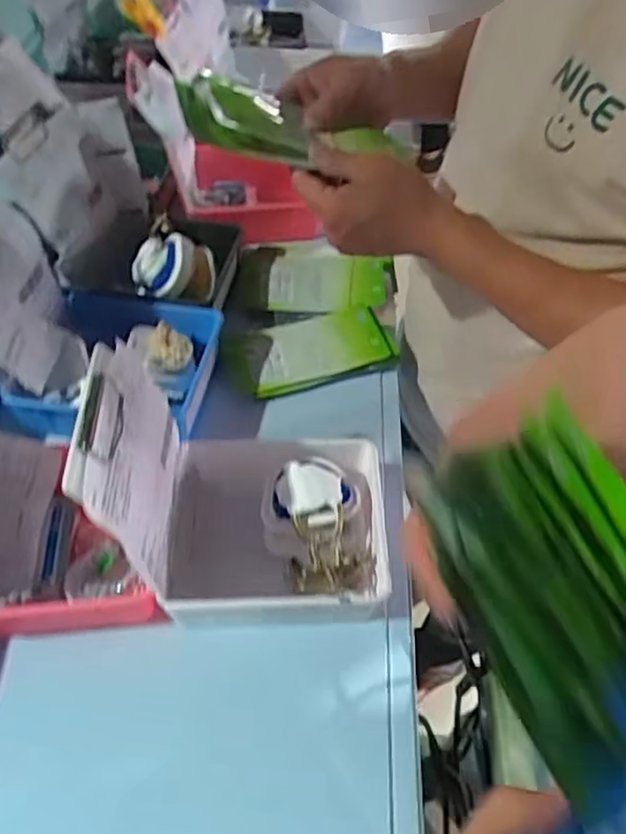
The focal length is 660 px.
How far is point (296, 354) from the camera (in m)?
0.706
